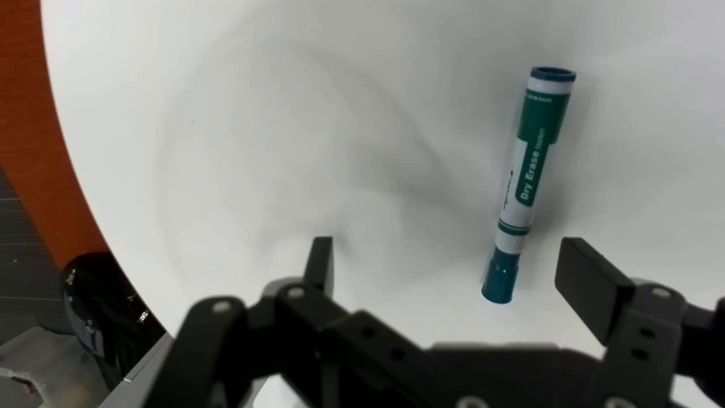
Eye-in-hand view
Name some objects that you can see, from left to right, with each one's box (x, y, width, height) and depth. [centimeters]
1. clear plastic bin: [0, 327, 109, 81], 168.8 cm
2. black bag: [61, 253, 104, 135], 134.6 cm
3. green dry erase marker: [481, 67, 95, 236], 17.4 cm

